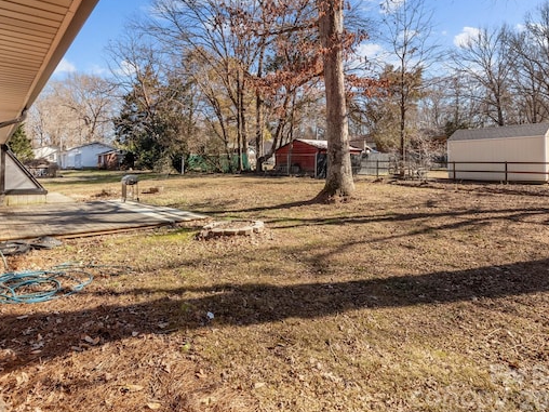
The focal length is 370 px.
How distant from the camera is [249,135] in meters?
27.8

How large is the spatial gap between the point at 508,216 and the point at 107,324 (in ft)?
24.8

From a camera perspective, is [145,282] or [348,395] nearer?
[348,395]

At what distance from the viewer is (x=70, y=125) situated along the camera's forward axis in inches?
1888

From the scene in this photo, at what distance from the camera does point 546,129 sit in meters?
16.7

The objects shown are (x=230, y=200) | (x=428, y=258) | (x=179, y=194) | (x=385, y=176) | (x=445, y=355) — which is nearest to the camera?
(x=445, y=355)

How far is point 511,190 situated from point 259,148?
60.3 feet

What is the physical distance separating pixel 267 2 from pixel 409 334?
967 centimetres

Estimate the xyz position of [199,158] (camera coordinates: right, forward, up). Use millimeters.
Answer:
(-5969, 28932, 3775)

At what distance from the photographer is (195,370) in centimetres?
257

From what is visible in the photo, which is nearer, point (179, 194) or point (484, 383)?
point (484, 383)

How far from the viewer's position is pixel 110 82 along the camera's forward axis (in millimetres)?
29024

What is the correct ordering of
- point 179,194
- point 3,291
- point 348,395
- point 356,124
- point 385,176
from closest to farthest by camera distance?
point 348,395, point 3,291, point 179,194, point 385,176, point 356,124

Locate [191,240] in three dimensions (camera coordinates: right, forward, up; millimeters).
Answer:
(-1441, 6373, -596)

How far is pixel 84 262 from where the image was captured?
5155mm

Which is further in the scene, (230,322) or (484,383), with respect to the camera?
(230,322)

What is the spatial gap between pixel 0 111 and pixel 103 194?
8.51m

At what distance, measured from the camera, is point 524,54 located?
31.1 m

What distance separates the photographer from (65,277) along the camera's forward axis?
178 inches

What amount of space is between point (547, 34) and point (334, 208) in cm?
2758

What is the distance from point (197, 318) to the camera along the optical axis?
336 centimetres

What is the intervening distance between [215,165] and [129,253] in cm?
2311

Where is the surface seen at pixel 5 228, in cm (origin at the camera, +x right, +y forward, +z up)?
(-528, 703, -44)
